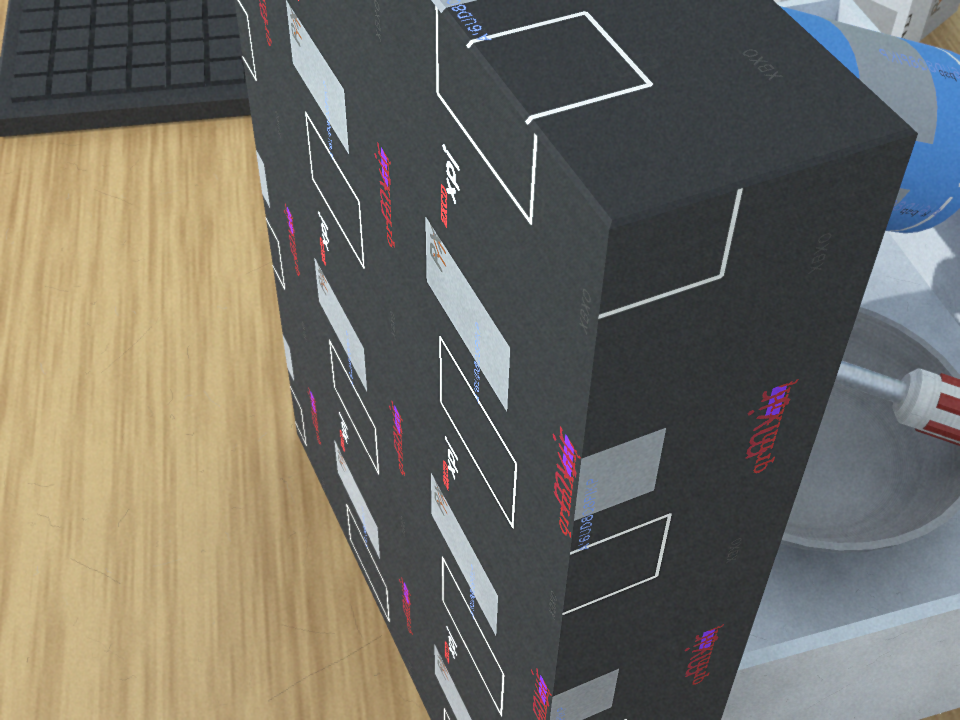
Which is closer: the surface at (957, 669), the surface at (82, 437)?
the surface at (957, 669)
Distance, the surface at (82, 437) to the surface at (296, 557), in millimetres?
104 millimetres
The surface at (170, 283) — depth, in millimetres?
560 millimetres
I'd like the distance from the camera to the surface at (333, 322). Use millimetres.
371 millimetres
